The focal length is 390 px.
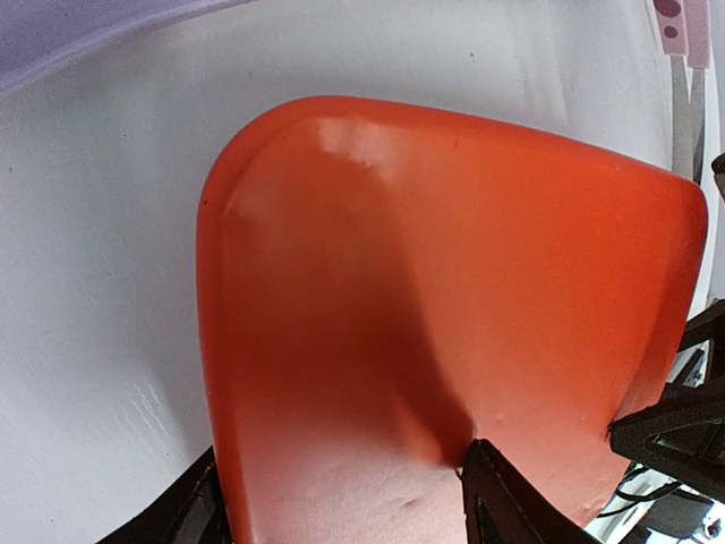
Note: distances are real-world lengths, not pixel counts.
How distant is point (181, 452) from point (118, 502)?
0.044m

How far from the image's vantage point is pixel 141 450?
0.120 meters

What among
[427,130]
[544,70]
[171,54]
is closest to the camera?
[427,130]

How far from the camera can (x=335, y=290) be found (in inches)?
2.65

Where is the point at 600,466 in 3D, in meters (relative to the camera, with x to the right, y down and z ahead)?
(0.112, 0.090, 0.132)

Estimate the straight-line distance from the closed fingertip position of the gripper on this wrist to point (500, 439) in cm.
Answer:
4.1

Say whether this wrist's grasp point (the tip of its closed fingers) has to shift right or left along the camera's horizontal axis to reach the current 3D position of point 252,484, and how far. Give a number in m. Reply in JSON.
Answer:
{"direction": "left", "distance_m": 0.021}

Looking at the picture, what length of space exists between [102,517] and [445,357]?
0.162m

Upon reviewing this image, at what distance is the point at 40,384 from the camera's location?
9.9 cm

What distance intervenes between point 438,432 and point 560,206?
0.061 metres

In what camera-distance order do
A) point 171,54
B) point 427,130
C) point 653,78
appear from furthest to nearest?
point 653,78
point 171,54
point 427,130

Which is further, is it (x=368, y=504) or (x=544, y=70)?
(x=544, y=70)

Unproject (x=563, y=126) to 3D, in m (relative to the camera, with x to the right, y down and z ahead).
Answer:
(0.101, -0.067, 0.157)

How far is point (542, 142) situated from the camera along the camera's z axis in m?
0.078

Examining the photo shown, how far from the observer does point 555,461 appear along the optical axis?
111mm

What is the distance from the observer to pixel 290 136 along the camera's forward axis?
58 mm

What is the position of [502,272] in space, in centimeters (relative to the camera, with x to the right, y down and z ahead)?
(3.3, 0.1, 8.0)

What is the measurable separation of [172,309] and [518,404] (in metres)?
0.106

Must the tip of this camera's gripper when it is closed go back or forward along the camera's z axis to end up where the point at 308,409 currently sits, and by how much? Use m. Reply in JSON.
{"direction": "back", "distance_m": 0.022}

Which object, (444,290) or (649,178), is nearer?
(444,290)

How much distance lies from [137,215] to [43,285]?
0.040 m

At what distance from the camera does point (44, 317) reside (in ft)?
0.313

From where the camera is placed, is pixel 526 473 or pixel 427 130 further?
pixel 526 473

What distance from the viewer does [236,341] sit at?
0.206ft

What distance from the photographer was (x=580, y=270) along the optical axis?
91 mm

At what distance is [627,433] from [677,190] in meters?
0.097

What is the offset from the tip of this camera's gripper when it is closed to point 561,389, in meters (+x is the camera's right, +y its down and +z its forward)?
(0.063, -0.016, 0.007)
